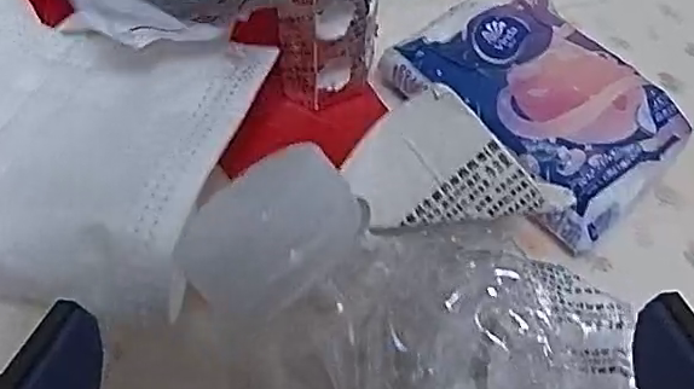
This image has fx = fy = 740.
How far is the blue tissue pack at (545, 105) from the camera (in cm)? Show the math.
Physical size: about 7.0 cm
Endpoints: (447, 15), (641, 194)
Size in the image = sqrt((641 - 447)^2 + (194 - 15)^2) = 264 px
Depth = focal length * physical size / size in the image = 740 * 7.0 / 264 = 19.6 cm
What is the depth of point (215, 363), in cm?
14.3
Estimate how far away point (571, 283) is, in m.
0.150
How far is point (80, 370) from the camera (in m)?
0.097
